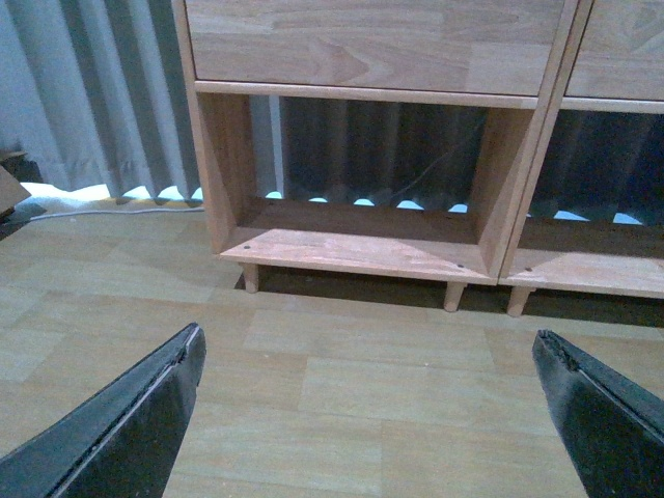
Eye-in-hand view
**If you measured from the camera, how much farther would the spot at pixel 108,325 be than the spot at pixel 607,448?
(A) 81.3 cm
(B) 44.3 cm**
A

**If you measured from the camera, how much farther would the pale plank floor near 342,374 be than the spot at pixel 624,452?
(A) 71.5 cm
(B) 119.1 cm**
A

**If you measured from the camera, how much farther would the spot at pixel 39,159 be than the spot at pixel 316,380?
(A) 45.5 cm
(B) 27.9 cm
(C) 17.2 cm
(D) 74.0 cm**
A

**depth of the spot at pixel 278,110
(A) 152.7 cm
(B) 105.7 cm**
B

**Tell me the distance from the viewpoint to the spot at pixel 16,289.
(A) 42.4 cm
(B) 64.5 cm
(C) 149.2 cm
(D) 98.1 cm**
D

